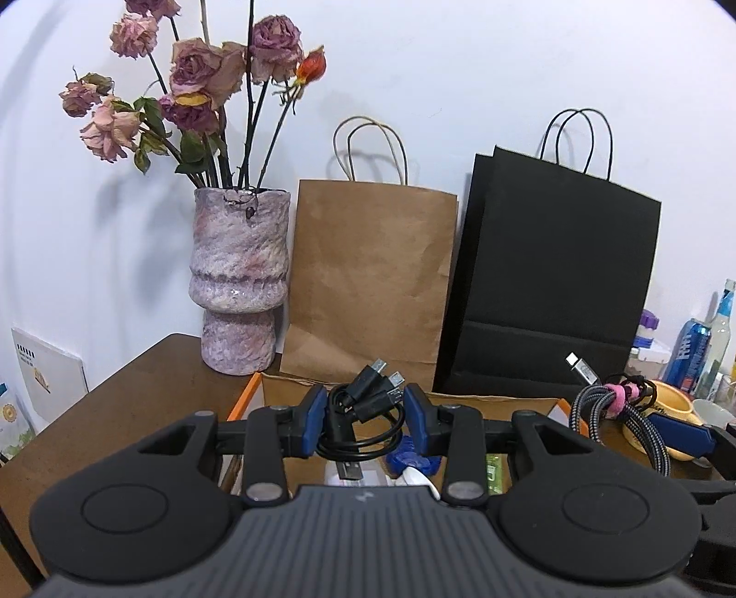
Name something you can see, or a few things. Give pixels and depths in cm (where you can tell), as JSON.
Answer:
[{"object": "open cardboard box", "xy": [294, 391]}, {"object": "black paper bag", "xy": [552, 275], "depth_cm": 35.3}, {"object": "coiled black USB cable", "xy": [363, 414]}, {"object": "brown paper bag", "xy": [368, 275], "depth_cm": 41.9}]

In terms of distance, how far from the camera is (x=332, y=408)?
0.150 m

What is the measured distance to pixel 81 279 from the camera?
54.7 cm

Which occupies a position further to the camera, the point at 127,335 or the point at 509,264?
the point at 127,335

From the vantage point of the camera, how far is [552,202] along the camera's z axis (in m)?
0.333

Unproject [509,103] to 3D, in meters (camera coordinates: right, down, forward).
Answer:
(0.202, -0.287, 0.392)

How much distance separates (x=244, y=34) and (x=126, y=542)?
60.1 centimetres

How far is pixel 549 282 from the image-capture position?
0.355m

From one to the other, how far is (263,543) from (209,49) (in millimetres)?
344

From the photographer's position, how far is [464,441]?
0.264ft

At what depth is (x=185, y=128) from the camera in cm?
27.3

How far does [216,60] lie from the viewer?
232 mm

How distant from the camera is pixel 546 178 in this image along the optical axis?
32.8 centimetres

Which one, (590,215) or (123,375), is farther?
(123,375)

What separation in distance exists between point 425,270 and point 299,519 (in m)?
0.380

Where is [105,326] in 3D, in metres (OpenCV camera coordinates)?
(-0.552, 0.042, 0.573)

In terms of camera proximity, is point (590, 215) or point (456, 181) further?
point (456, 181)

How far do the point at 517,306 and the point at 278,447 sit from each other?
35.0 centimetres
